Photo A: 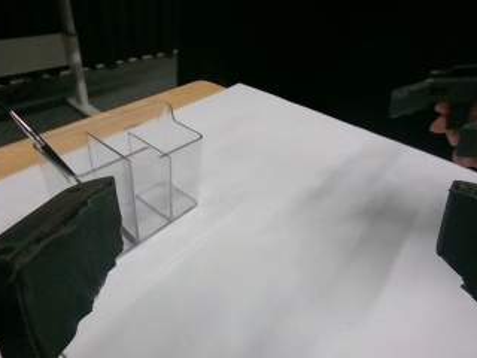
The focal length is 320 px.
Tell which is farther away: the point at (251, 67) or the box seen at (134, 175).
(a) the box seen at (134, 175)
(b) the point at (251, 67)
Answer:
b
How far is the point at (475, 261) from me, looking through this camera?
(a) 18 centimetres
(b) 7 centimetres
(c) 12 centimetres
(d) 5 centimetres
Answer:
b
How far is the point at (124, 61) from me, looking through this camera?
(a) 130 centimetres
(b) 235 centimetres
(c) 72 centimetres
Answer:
b
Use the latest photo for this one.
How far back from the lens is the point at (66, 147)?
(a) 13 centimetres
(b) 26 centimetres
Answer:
b
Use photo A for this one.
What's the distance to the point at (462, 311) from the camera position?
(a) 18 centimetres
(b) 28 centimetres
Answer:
b
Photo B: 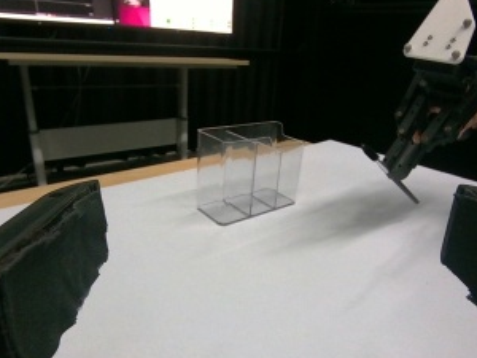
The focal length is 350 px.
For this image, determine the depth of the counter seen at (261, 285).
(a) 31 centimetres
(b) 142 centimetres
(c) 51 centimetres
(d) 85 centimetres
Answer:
a
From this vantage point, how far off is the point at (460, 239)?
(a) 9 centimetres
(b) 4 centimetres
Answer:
a
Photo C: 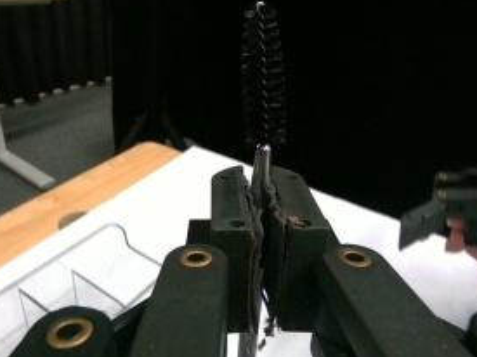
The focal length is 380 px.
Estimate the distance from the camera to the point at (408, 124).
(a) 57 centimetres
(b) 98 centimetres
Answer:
b
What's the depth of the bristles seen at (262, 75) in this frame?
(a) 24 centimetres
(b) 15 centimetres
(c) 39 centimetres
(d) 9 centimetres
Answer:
d
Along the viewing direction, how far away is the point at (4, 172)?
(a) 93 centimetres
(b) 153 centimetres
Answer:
b
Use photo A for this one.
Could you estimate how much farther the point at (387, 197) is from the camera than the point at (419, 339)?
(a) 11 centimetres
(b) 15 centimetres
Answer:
b
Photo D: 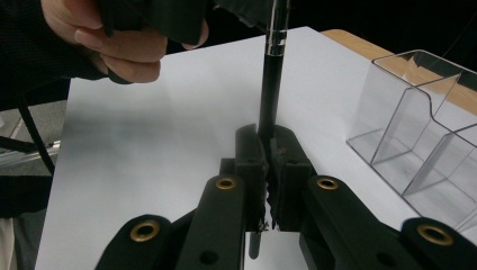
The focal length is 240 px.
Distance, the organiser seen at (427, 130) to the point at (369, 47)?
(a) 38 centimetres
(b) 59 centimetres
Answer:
a
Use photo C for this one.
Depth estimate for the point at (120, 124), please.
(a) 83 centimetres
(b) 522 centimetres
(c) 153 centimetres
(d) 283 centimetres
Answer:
c
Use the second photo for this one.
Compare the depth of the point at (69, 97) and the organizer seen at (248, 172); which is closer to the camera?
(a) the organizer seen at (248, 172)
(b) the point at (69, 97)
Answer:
a
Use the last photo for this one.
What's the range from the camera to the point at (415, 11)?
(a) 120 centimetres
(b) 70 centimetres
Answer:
a
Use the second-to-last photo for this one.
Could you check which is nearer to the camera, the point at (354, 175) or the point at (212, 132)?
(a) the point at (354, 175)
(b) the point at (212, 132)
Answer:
a
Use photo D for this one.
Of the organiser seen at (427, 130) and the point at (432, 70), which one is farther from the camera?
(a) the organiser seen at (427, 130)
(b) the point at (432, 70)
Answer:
b
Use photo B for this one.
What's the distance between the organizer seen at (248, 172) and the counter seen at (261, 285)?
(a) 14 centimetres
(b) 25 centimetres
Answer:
a
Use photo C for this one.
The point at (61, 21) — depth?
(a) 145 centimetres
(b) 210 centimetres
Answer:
b
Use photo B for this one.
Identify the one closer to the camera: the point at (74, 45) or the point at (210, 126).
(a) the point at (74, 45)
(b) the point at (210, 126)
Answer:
a
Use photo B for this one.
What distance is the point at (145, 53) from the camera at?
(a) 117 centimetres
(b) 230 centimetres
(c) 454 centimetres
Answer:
a
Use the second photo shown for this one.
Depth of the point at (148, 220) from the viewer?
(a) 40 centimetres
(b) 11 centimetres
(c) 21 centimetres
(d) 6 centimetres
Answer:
a
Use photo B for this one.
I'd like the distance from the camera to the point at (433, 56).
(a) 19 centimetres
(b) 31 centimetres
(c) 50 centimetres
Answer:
b
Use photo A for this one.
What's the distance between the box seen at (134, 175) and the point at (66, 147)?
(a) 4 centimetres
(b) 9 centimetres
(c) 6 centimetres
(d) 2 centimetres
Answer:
c
